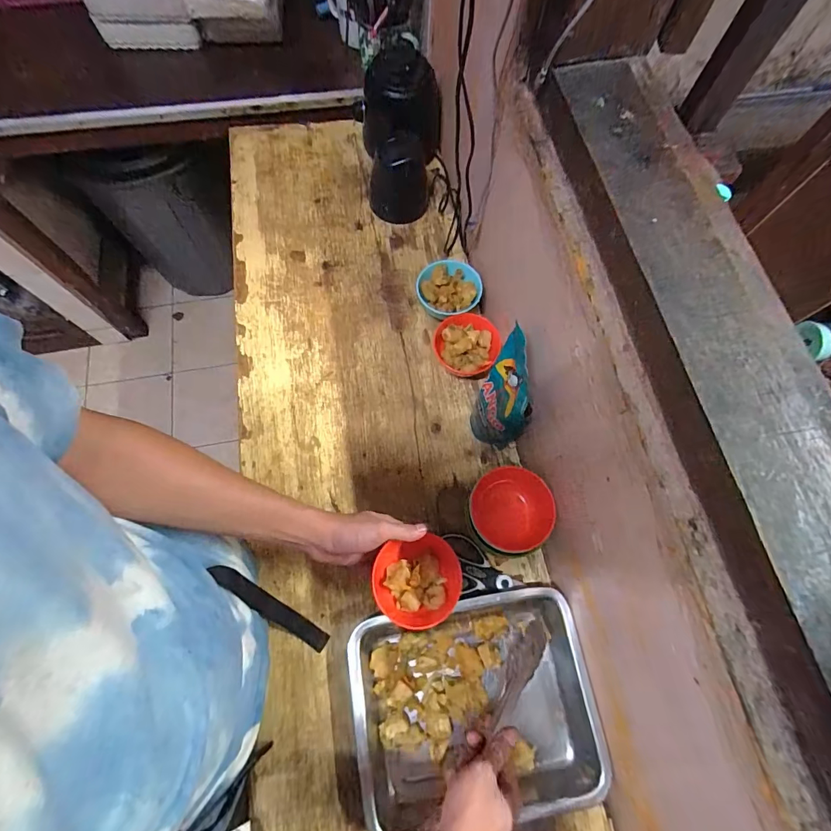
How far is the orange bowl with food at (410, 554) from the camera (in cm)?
52.1
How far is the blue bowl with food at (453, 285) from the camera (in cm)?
74.4
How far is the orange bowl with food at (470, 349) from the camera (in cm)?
71.2
